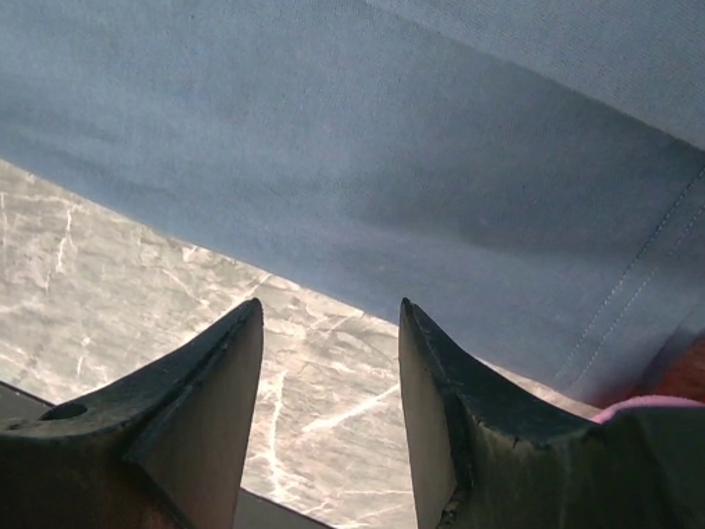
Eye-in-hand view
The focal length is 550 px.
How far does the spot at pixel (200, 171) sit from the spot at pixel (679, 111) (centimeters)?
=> 14.2 centimeters
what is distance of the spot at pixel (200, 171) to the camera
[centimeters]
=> 18.6 centimeters
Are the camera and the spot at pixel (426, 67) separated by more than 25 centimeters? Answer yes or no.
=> no
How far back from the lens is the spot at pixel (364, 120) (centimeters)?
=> 15.7 centimeters
